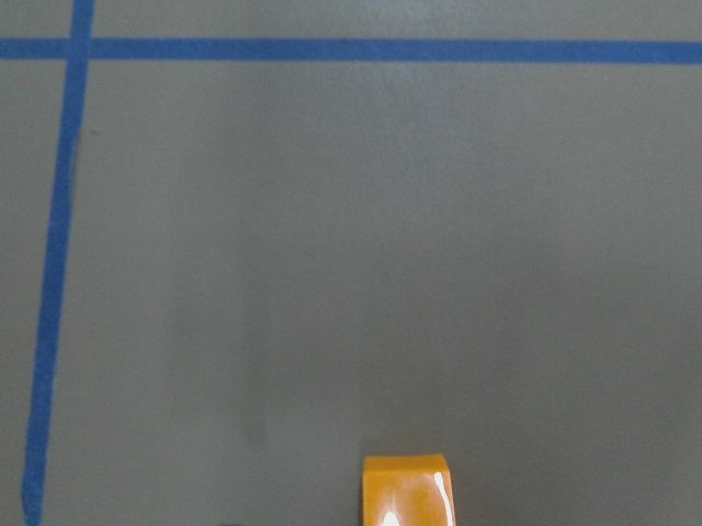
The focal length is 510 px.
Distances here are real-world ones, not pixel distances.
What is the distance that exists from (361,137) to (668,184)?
0.126 metres

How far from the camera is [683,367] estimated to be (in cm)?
19.9

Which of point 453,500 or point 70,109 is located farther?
point 70,109

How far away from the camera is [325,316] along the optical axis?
0.208 m

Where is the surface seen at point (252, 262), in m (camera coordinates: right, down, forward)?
(-0.041, 0.000, 0.211)

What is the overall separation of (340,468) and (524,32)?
0.643 ft

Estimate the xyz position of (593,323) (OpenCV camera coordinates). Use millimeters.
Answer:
(96, 25, 202)

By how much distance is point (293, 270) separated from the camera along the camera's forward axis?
21.0 cm

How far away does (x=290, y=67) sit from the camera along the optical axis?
21.8 cm

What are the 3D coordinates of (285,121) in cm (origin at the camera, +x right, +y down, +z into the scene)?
(-2.8, -6.0, 21.6)

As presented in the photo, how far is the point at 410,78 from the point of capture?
21.5cm

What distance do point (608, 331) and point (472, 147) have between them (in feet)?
0.302

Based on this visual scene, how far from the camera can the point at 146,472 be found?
206mm

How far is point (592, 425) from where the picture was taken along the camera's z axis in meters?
0.199

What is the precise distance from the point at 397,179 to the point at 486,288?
58 millimetres

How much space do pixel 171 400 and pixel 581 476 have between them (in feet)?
0.546

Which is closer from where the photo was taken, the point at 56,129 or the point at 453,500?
the point at 453,500

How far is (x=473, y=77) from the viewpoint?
21.3 cm

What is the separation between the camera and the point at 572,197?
20.7cm

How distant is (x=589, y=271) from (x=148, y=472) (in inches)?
7.73
